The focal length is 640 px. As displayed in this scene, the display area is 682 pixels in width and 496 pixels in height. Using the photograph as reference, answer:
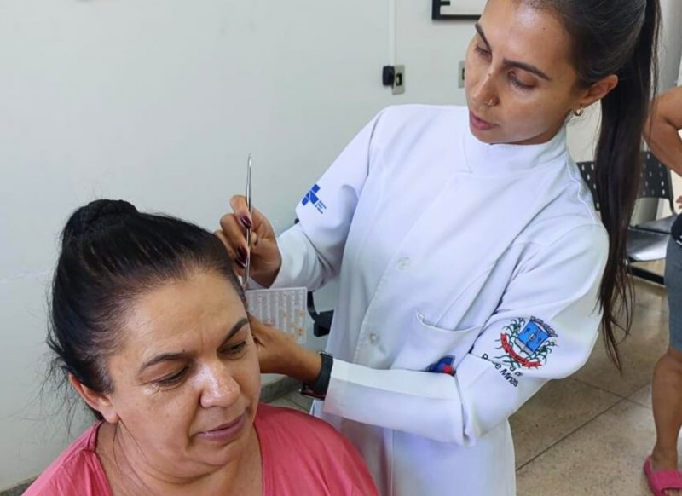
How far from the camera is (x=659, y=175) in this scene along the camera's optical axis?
136 inches

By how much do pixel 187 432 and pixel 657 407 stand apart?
1.88m

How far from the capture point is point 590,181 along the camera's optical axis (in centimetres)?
121

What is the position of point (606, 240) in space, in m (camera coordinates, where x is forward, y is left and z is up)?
(0.98, -0.41, 0.01)

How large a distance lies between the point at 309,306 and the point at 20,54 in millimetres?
1243

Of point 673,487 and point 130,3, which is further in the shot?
point 673,487

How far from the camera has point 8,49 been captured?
1.65 meters

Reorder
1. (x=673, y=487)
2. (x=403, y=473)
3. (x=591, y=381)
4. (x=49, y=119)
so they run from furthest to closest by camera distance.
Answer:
1. (x=591, y=381)
2. (x=673, y=487)
3. (x=49, y=119)
4. (x=403, y=473)

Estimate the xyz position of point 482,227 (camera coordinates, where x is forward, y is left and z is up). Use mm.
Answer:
(1028, -228, 34)

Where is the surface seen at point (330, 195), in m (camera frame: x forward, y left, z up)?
(1.18, 0.02, 0.10)

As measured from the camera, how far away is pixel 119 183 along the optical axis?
6.39ft

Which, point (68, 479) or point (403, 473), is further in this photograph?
point (403, 473)

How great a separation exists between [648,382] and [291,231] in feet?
7.55

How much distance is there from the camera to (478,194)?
104cm

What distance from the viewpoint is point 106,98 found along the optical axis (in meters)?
1.85

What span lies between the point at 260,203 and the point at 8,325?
905mm

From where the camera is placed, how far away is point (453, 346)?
1032 millimetres

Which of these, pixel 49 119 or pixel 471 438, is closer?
pixel 471 438

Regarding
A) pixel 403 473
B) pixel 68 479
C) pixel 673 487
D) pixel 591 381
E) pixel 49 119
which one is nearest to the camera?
pixel 68 479

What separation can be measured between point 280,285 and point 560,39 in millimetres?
596

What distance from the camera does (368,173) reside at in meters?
1.14

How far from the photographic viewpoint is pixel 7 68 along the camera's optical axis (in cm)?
166

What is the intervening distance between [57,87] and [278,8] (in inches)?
30.3
